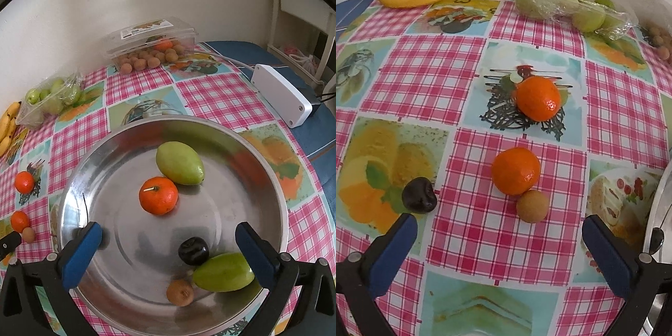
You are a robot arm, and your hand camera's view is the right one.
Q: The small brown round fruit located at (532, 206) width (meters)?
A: I'd put it at 0.024 m.
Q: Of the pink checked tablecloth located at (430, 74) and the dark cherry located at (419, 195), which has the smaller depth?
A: The closer one is the dark cherry.
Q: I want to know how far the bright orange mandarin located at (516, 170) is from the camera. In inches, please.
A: Somewhere near 5.3 in.
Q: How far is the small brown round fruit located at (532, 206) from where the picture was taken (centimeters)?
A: Estimated at 13.8 cm.
